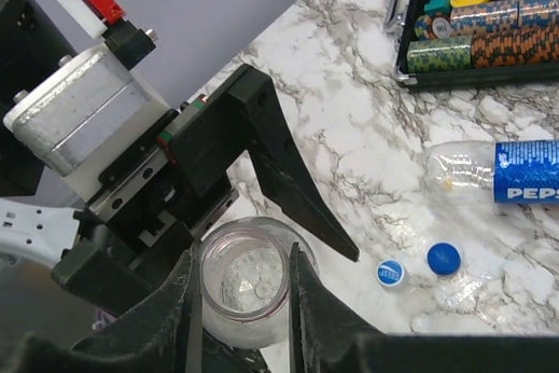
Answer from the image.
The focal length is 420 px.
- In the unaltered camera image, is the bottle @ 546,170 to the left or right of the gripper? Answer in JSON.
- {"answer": "right"}
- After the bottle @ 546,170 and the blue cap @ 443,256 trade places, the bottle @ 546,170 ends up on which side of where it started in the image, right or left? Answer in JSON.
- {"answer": "left"}
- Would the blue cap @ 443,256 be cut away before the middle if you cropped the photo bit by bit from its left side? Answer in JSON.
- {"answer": "no"}
